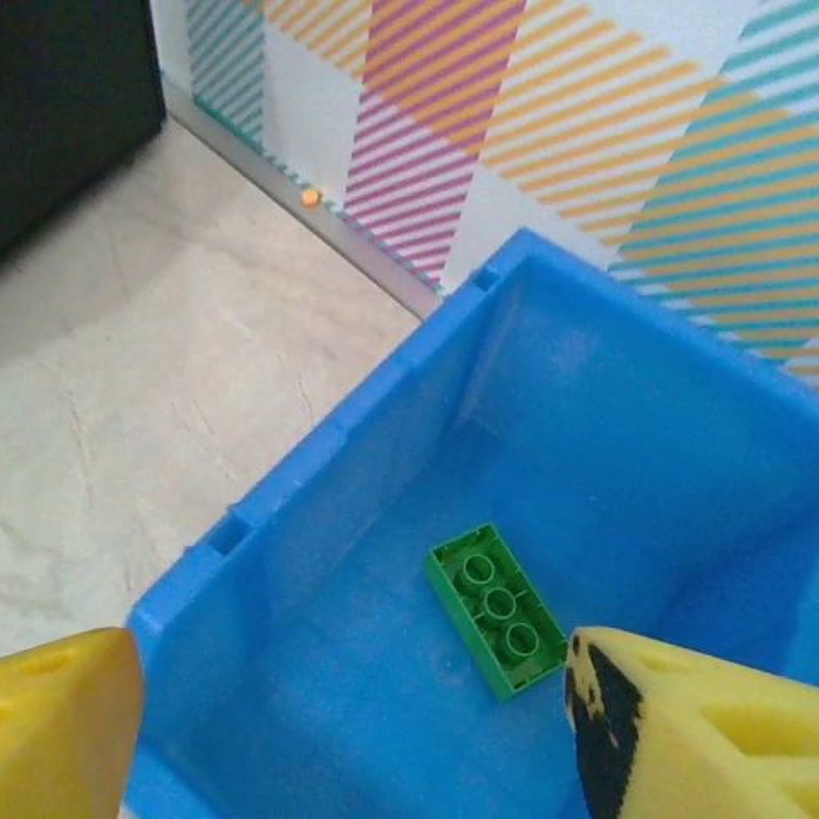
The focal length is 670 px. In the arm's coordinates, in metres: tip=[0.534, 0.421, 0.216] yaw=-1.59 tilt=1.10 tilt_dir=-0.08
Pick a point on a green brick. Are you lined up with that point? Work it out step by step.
Green brick: at (509, 630)
Spot straight below the gripper: (289, 813)
Offset right in the image: about 0.085 m
Offset up in the image: about 0.063 m
Image right, in the arm's axes = (cos(yaw), sin(yaw)) = (cos(-1.59), sin(-1.59)) = (-0.019, -1.000)
Image up, in the arm's axes = (-sin(yaw), cos(yaw)) = (1.000, -0.019)
Move = offset right * image right + offset up * image up = 0.085 * (-0.019, -1.000) + 0.063 * (1.000, -0.019) = (0.061, -0.086) m
New position = tip + move = (0.534, 0.421) + (0.061, -0.086) = (0.595, 0.335) m
Length of the move = sqrt(0.061^2 + (-0.086)^2) = 0.105 m
Lined up (within 0.02 m)? 0.105 >= 0.02, so no
